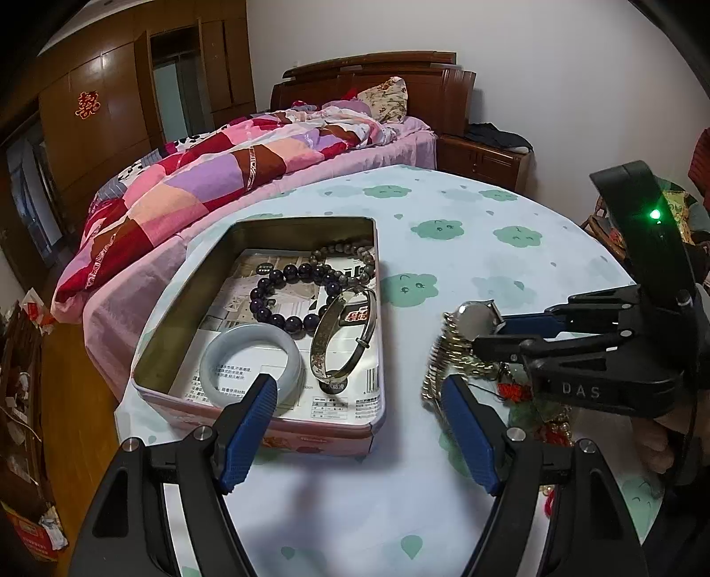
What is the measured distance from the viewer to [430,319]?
21.2cm

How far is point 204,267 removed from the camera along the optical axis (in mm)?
205

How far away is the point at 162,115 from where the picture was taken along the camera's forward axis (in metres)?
2.173

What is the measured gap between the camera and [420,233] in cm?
30.2

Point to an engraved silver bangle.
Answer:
[346, 340]

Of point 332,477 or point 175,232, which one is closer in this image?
point 332,477

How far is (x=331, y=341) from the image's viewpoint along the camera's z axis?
198mm

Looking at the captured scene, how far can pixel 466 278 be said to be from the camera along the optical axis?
24.5 cm

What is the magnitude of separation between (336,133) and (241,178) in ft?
1.907

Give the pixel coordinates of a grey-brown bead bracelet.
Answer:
[351, 257]

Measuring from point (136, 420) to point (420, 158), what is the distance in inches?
61.86

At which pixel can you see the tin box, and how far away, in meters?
(311,437), 0.119 meters

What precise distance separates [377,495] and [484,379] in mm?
103

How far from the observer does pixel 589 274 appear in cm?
23.5

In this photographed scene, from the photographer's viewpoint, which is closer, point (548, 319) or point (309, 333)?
point (548, 319)

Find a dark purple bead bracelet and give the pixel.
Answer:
[289,293]

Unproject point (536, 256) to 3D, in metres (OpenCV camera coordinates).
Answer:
(0.207, -0.058, 0.264)

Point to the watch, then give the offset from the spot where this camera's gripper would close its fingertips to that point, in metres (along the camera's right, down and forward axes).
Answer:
(475, 317), offset (0.086, -0.026, 0.056)

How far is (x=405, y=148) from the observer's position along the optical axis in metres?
1.231

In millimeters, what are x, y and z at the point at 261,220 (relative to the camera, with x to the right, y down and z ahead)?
(-97, -85, 253)

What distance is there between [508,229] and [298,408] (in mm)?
316

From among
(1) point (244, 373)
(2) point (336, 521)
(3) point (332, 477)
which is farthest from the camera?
(1) point (244, 373)

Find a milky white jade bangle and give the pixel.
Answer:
[251,362]
